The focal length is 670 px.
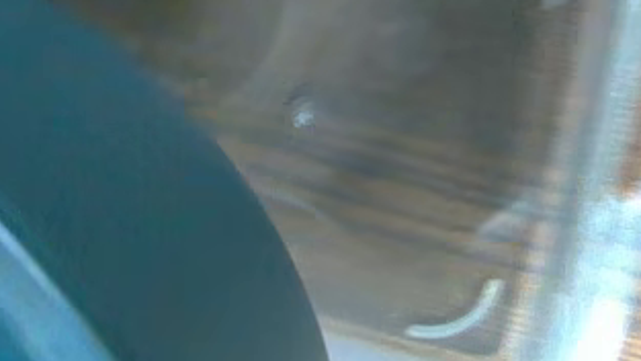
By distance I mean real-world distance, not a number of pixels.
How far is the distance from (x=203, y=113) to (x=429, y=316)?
0.371 ft

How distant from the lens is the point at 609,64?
0.20m

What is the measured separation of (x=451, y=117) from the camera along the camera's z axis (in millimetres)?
222

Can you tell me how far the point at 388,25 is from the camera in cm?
22.3

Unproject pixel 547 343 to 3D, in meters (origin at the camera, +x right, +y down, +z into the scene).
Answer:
(0.078, 0.056, 0.226)

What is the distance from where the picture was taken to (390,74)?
0.744ft

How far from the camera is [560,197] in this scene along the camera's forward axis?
0.21 meters

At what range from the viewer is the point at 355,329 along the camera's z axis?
0.822 feet

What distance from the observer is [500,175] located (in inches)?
8.66

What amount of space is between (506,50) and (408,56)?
0.03m

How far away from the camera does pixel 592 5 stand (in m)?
0.20

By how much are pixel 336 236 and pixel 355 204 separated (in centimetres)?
1.5

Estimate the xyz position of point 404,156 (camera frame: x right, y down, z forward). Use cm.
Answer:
(2.9, -0.8, 23.1)

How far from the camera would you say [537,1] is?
0.673ft

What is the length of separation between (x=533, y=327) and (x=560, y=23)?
0.10 metres

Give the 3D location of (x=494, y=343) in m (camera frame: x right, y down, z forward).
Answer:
(0.061, 0.058, 0.233)

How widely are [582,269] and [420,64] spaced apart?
0.281 feet
